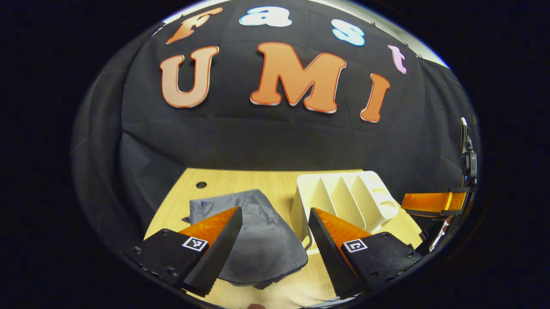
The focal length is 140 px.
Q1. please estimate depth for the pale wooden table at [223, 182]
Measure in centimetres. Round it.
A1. Around 66 cm.

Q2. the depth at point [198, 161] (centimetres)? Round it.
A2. Around 67 cm.

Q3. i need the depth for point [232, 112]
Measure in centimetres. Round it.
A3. Around 52 cm.

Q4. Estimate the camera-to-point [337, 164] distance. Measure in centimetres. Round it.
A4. Around 77 cm.

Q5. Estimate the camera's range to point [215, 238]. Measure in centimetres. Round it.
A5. Around 8 cm.

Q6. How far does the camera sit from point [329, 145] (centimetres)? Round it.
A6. Around 67 cm.

